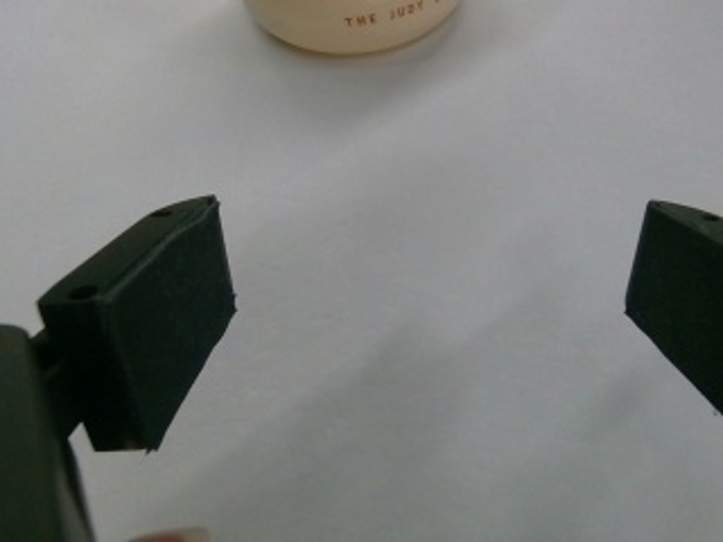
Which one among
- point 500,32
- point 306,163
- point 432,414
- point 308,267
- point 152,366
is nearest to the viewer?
point 152,366

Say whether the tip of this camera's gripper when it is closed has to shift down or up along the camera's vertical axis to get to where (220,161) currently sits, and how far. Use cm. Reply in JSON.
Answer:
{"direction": "up", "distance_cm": 3.6}

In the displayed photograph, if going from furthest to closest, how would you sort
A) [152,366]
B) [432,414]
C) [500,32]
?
[500,32]
[432,414]
[152,366]

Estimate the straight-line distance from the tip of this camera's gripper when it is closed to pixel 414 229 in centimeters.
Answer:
5.3

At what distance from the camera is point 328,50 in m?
0.20

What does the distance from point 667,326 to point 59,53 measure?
0.871 feet

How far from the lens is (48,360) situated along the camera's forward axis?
0.07 metres

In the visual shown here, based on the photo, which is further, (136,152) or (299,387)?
(136,152)

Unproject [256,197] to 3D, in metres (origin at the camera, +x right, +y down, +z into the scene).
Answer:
(-0.036, -0.026, 0.174)

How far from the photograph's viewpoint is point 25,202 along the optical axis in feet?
0.60

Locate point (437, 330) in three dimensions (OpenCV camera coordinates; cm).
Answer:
(2.2, 1.7, 14.0)

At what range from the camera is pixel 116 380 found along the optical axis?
0.228ft

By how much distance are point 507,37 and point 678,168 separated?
3.67 inches

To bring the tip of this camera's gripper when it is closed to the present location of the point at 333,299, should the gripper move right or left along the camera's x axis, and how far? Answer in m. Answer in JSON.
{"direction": "left", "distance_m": 0.022}

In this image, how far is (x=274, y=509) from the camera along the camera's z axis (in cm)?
12.0

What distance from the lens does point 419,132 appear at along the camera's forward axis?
183 millimetres

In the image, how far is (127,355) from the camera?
70 mm

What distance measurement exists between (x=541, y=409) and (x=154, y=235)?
10.0 cm

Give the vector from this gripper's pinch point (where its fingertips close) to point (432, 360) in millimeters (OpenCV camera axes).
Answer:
(6, 29, 28)

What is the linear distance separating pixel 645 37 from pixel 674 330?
0.17 m

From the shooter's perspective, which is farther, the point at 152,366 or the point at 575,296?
the point at 575,296

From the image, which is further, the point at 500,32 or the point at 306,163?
the point at 500,32

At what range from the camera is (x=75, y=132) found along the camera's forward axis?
0.663ft

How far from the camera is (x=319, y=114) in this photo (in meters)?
0.19

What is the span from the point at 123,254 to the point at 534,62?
182mm

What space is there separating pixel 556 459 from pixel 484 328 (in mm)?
39

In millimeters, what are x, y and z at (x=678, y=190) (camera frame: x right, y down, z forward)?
(107, -27, 156)
